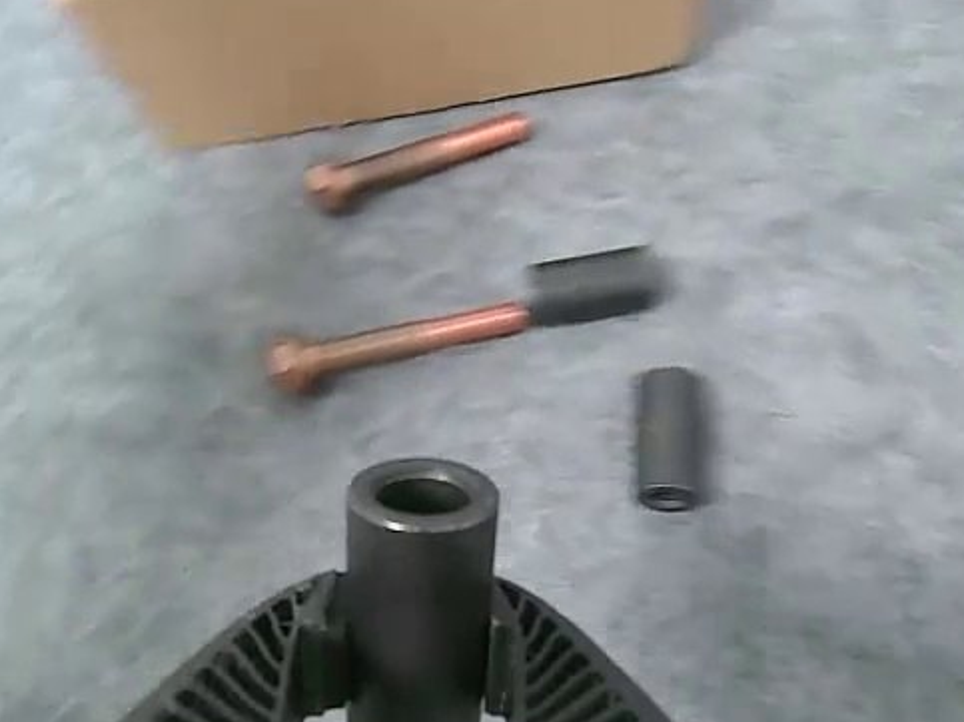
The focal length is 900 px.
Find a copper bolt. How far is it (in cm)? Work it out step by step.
Position in the image: (334, 184)
Edges: (311, 193), (529, 134)
Size in pixels = √((529 - 311)² + (193 - 134)²) = 226 px
Real size ≈ 7.3 cm
Depth = focal length · real size / size in pixels = 900 · 7.3 / 226 = 29.1 cm
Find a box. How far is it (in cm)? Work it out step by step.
Position in the image: (228, 54)
Edges: (100, 59), (683, 59)
Size in pixels = 683 - 100 = 583 px
Real size ≈ 18.3 cm
Depth = focal length · real size / size in pixels = 900 · 18.3 / 583 = 28.3 cm
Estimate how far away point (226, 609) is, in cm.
24.5
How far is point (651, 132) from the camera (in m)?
0.288
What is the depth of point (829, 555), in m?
0.223
